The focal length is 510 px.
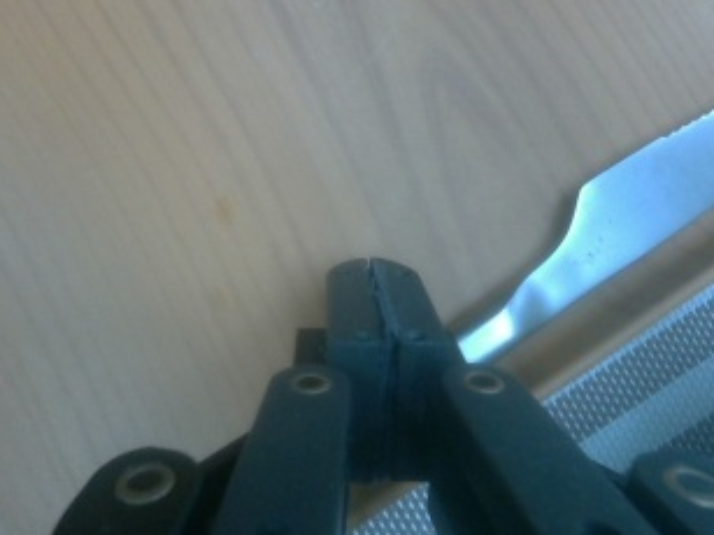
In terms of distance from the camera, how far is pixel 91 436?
0.107 m

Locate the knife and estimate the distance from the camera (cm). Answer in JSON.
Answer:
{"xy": [631, 212], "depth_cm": 12.7}

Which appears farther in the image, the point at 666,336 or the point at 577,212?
the point at 577,212

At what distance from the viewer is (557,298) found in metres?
0.124

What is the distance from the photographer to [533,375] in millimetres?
102

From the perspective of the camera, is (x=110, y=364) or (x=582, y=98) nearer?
(x=110, y=364)

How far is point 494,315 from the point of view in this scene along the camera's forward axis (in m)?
0.121

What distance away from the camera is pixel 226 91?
0.115 meters

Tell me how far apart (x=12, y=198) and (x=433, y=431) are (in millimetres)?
101

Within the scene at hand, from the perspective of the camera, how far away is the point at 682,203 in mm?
128

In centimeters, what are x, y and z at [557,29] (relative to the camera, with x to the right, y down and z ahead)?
(4.9, -5.9, 12.8)

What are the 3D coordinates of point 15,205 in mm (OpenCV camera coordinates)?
(-76, -14, 106)

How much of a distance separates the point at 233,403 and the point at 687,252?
0.114 metres

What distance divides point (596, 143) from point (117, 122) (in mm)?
114

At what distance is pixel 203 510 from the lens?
0.054 meters

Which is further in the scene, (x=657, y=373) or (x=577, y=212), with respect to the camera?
(x=577, y=212)

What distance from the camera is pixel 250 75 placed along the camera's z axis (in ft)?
0.380

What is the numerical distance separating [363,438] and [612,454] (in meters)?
0.059
